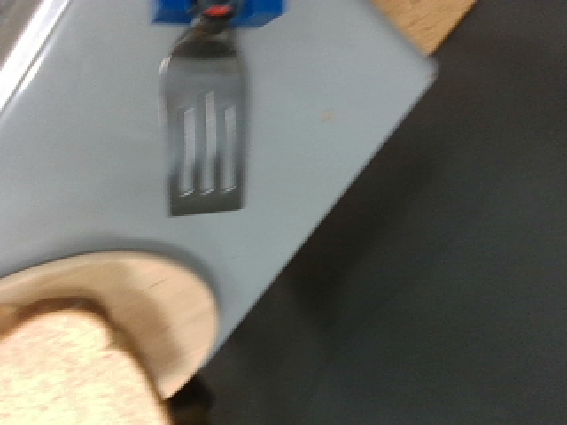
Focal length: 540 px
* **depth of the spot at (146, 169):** 274 mm
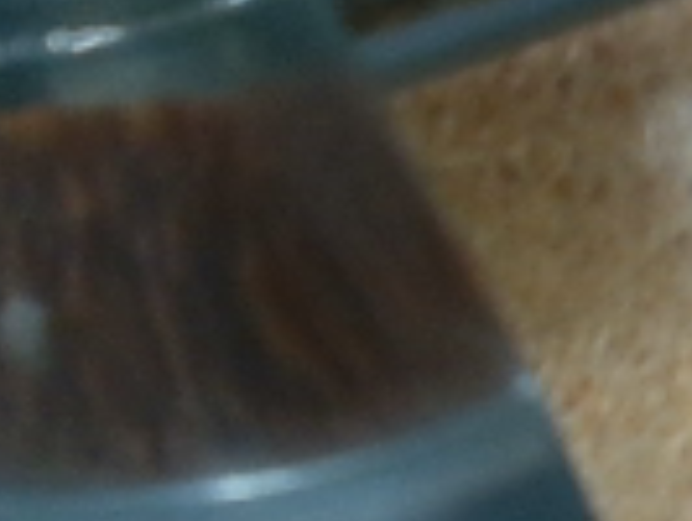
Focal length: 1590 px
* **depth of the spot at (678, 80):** 132 mm
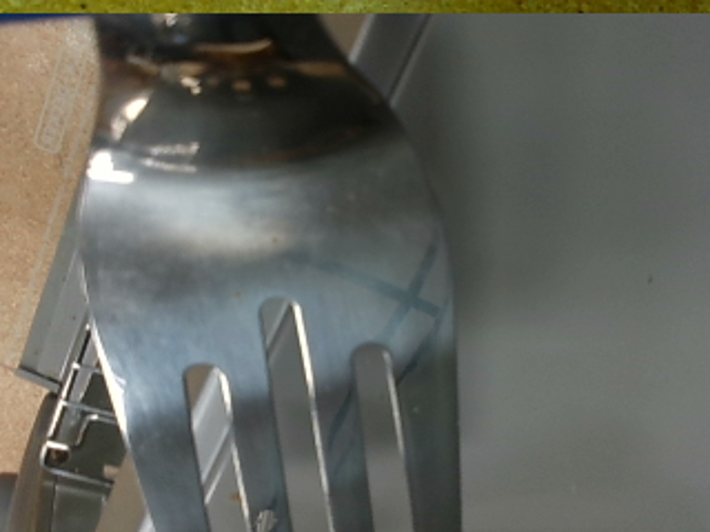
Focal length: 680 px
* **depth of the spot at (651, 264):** 139 mm
